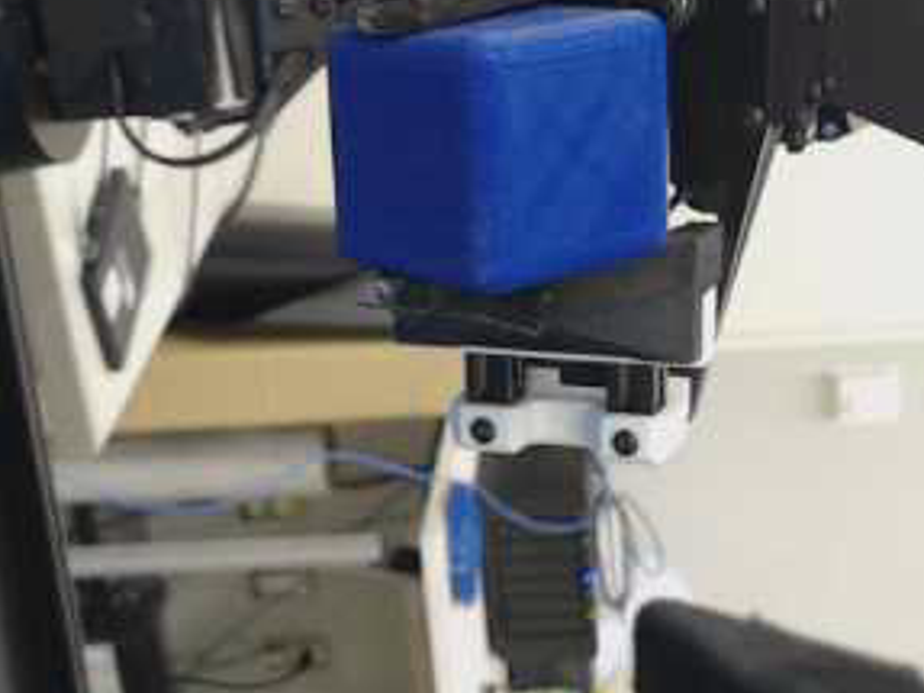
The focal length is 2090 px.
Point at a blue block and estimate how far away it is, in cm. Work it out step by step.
Location: (503, 136)
Edges: (337, 159), (669, 142)
Apparent size = sqrt((669 - 337)^2 + (159 - 142)^2) = 332 px
Actual size ≈ 5.4 cm
Distance from the camera = focal length * actual size / apparent size = 2090 * 5.4 / 332 = 34.0 cm
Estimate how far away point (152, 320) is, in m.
1.340
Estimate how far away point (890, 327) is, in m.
2.950
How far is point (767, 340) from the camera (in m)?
2.961
